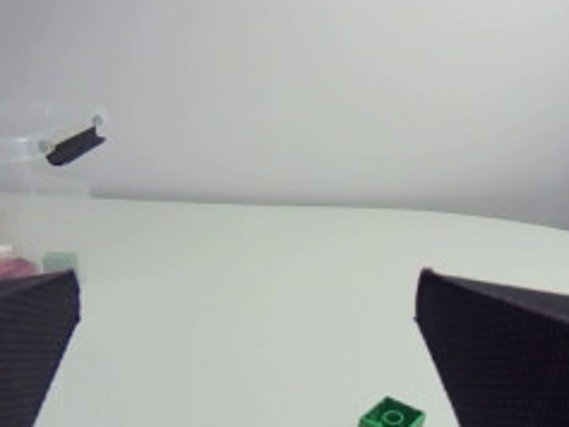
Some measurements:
Checking point (286, 164) against point (246, 392), the farther from the camera turns out to be point (286, 164).
Point (111, 272) lies at a distance from point (286, 164) of about 342 millimeters.
The distance between the lens and point (238, 315) is 500 millimeters.
